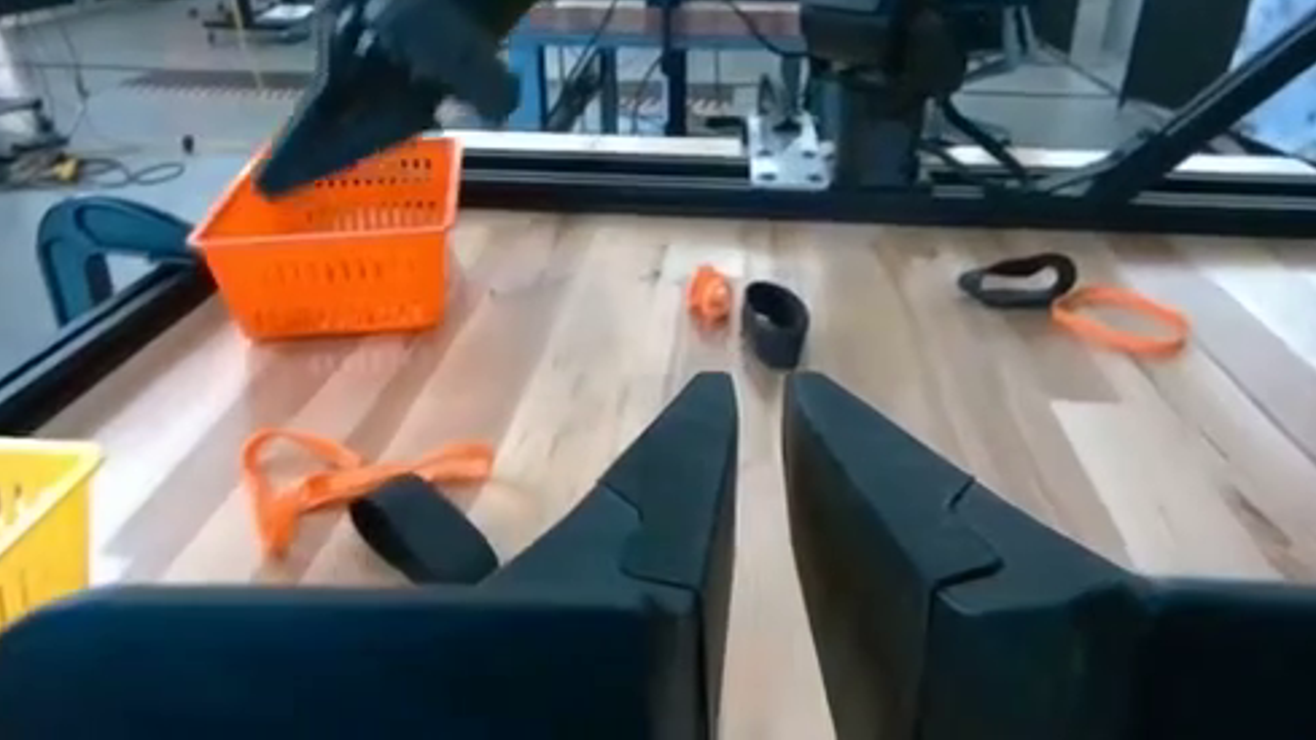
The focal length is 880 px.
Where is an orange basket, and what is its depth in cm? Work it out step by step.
Pixel: (324, 256)
Edge pixels: (198, 247), (445, 232)
Span in the image = √((445 - 198)² + (247 - 232)²) = 247 px
Physical span ≈ 10.5 cm
Depth = focal length · physical span / span in the image = 880 · 10.5 / 247 = 37.4 cm
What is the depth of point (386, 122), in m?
0.348
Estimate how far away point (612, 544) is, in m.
0.063
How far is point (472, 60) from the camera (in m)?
0.288
